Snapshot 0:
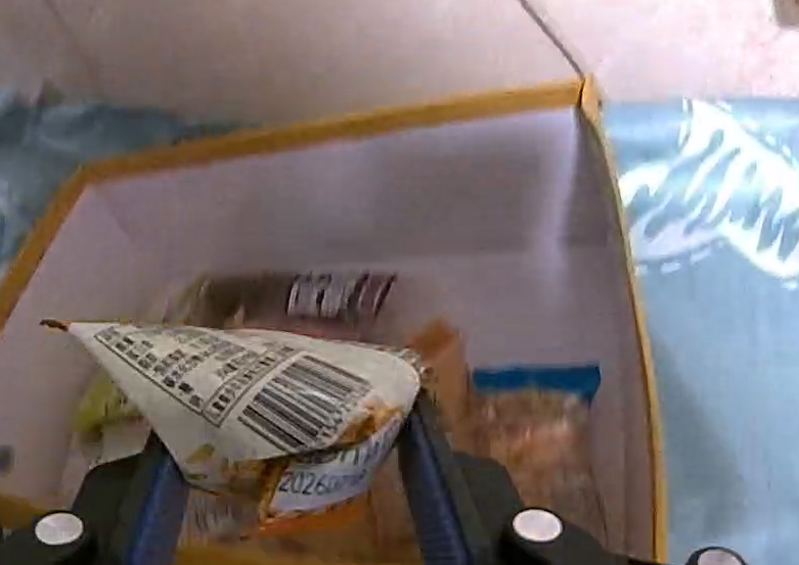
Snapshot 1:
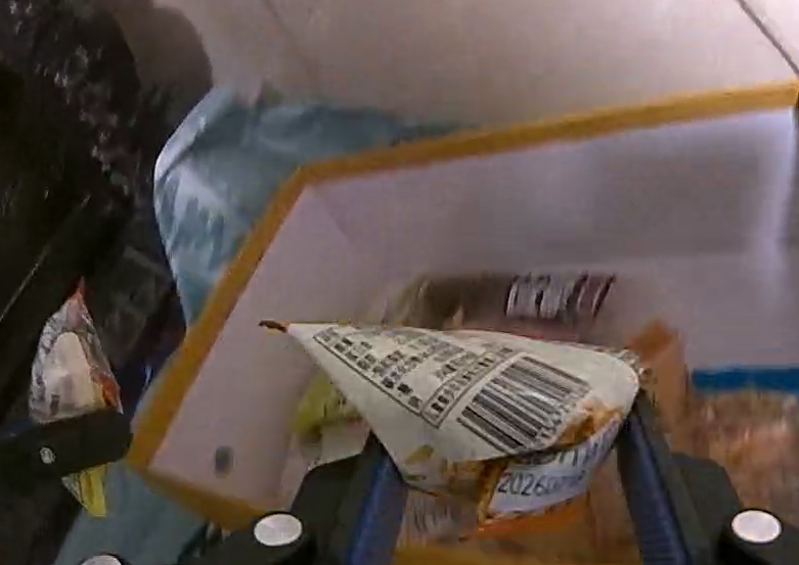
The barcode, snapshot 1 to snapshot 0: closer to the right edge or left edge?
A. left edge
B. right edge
A.
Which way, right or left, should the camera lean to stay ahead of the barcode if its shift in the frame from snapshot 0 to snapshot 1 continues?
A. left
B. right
B.
